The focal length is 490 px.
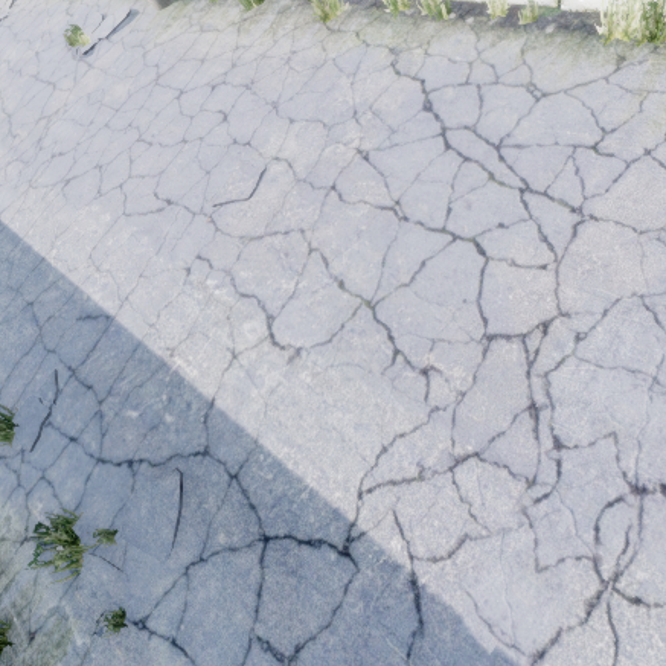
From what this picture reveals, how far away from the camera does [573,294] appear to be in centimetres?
386

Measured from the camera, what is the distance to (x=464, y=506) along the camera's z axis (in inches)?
141

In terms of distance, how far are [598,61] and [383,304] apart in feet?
10.5

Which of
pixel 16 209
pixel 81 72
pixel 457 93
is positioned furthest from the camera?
pixel 81 72

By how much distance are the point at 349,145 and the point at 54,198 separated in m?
4.86

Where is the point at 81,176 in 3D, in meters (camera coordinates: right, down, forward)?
(-3.85, -2.42, 7.32)

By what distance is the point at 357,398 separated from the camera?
165 inches

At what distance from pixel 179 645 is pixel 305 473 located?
5.31 feet

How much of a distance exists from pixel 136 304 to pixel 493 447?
166 inches

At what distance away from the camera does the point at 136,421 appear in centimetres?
501

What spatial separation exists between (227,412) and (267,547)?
4.11 ft

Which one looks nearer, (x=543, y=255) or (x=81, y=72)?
(x=543, y=255)

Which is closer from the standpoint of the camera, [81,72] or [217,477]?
[217,477]

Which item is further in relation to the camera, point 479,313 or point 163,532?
point 163,532

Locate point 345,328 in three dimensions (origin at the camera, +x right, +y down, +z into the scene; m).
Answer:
(0.11, -0.05, 4.52)

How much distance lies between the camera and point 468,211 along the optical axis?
4511mm

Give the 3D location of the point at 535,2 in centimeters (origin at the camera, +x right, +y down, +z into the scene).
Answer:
(223, -364, 516)

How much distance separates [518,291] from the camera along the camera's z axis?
4033 millimetres

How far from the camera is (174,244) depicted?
19.3 ft

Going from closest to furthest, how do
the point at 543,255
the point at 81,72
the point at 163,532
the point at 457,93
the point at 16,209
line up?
the point at 543,255 → the point at 163,532 → the point at 457,93 → the point at 16,209 → the point at 81,72

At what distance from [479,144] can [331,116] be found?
191cm

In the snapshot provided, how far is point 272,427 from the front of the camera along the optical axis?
440 cm

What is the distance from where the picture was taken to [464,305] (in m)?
4.17
